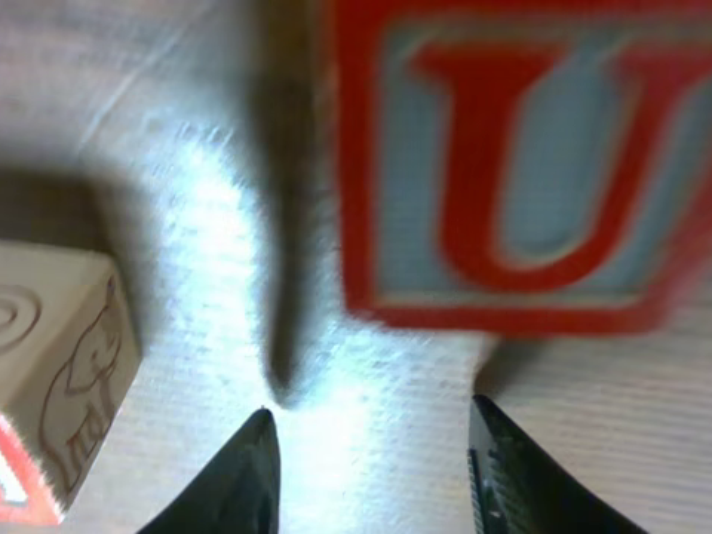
Guess how far point (393, 465) is from the lens.
~11.5 cm

what is distance of point (703, 144) to the camera
~6.2 cm

checking depth order, point (694, 427) or point (327, 128) nearer the camera?
Point (327, 128)

Point (73, 444) closer than 5.4 cm to the lens? Yes or no?
No

